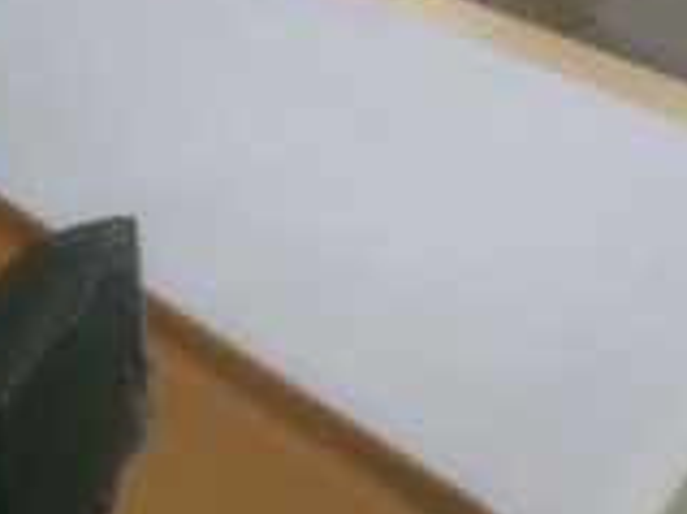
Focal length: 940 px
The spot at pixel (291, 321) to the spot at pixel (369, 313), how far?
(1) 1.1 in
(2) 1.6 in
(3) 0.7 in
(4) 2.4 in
1
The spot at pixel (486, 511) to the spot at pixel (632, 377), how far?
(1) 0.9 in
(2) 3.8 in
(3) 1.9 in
2
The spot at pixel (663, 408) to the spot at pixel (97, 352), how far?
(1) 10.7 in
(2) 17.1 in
1
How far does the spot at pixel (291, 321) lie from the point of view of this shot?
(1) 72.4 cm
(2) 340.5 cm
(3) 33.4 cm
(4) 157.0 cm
3
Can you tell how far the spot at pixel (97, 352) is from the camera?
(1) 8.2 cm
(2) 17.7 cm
1
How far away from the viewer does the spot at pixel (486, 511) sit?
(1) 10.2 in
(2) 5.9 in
1
